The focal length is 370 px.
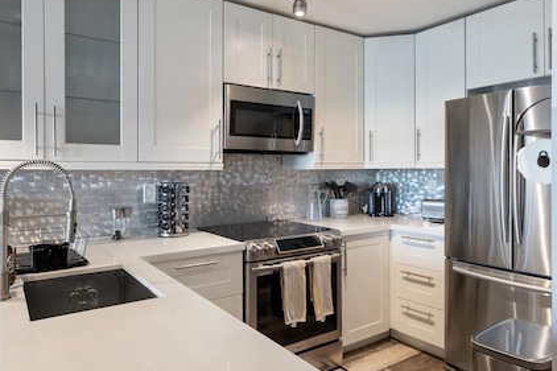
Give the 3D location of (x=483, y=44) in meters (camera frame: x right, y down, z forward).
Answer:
(1.36, -0.95, 2.64)

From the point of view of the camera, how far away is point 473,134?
7.54ft

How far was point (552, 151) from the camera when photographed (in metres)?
1.29

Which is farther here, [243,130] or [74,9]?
[243,130]

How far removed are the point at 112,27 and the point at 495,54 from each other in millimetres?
2397

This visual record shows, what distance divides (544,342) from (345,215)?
5.65 feet

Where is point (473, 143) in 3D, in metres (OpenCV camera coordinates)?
(1.12, -0.25, 2.30)

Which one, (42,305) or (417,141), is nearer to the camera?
(42,305)

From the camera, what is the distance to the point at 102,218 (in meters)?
2.14

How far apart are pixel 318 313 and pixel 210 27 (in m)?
1.88

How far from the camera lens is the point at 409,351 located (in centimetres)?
275

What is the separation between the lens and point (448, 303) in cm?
246

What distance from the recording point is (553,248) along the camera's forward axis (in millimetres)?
1293

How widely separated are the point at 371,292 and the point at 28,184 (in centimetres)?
232

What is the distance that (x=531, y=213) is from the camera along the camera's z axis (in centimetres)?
208

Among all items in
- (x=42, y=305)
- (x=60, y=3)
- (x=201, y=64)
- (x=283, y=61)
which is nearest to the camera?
(x=42, y=305)

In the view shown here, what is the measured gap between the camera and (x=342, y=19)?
8.91ft

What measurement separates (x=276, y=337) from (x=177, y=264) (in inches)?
30.3

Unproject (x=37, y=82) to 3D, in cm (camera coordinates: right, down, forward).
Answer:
(-116, -50, 166)

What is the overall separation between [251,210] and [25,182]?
4.88 ft

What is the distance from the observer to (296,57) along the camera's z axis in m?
2.65

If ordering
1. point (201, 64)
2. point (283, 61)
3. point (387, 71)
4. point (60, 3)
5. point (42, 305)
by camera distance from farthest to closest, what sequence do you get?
point (387, 71)
point (283, 61)
point (201, 64)
point (60, 3)
point (42, 305)

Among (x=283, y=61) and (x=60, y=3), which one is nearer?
(x=60, y=3)
